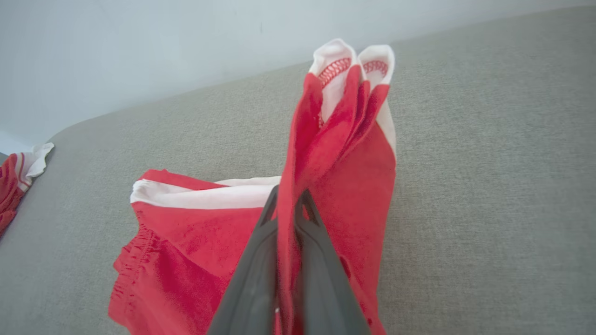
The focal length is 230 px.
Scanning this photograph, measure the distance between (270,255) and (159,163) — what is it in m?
0.277

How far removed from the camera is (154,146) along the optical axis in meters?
0.312

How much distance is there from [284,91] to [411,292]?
0.252 m

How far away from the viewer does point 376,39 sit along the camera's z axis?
0.405 metres

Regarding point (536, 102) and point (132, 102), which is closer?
point (536, 102)

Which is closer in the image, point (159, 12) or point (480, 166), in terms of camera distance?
point (480, 166)

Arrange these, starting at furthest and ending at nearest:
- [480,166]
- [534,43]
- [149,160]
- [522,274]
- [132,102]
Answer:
[132,102]
[149,160]
[534,43]
[480,166]
[522,274]

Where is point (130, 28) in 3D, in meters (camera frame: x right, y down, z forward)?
(-0.332, -0.308, 0.432)

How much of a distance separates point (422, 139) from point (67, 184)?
0.491 m

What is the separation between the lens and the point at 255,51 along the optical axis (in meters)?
0.449

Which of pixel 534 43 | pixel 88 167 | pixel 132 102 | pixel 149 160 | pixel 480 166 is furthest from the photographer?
pixel 132 102

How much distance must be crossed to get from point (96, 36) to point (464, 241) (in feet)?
2.306

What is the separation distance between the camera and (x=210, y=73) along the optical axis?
0.502 meters

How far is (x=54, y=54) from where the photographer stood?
1.619 ft

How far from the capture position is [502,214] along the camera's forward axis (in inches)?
5.85

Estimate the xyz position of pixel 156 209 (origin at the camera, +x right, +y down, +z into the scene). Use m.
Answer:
(-0.115, 0.020, 0.182)

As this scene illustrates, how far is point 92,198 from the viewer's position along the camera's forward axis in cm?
29.9

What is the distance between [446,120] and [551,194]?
90 mm

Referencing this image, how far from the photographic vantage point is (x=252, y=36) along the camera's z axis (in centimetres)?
42.3

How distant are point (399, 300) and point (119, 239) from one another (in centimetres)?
28.2

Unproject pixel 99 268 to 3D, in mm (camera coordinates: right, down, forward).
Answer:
(-216, 91, 239)

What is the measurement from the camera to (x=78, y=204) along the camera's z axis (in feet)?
1.002

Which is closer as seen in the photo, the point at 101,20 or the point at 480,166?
the point at 480,166
